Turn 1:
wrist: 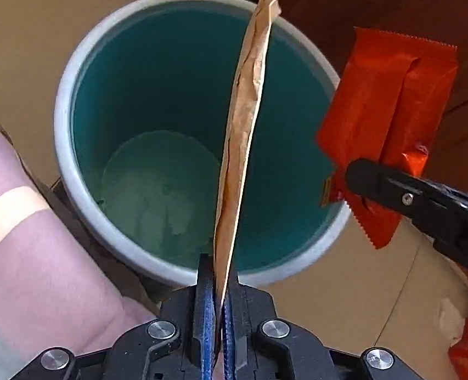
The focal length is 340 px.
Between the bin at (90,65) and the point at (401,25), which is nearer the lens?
bin at (90,65)
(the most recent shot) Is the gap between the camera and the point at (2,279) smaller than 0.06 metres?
no
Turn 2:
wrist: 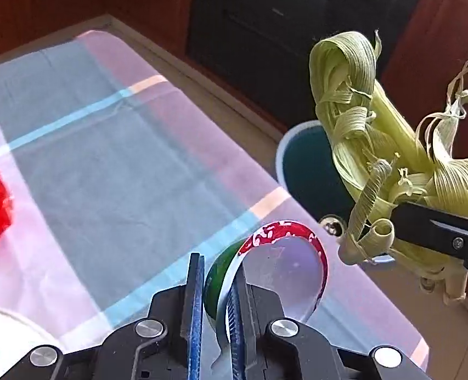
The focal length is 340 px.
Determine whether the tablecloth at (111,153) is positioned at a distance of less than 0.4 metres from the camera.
yes
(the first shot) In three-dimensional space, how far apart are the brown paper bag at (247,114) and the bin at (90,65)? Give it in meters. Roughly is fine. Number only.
0.19
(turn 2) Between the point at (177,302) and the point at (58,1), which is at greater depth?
point at (58,1)
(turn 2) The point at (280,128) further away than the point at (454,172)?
yes
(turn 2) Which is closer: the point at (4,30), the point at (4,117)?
point at (4,117)
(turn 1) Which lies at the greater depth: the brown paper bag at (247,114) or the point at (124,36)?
point at (124,36)
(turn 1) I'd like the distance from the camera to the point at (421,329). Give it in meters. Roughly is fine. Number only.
0.77
